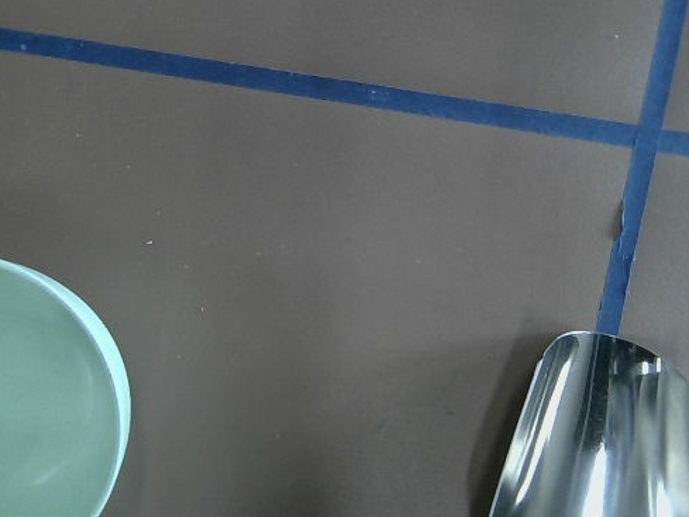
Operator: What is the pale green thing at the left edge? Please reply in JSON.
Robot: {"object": "rounded, bowl-like item with a smooth rim", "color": "pale green"}
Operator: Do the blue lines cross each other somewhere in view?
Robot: Yes, at the upper right.
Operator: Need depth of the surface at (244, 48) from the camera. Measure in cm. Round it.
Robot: 30 cm.
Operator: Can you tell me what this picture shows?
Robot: A dark grey-brown surface marked with crossing blue lines, with part of a pale green rounded object on the left and a shiny metal object at the lower right.
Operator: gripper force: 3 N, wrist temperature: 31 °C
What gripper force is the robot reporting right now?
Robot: 3 N
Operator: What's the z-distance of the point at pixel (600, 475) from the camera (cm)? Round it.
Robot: 28 cm.
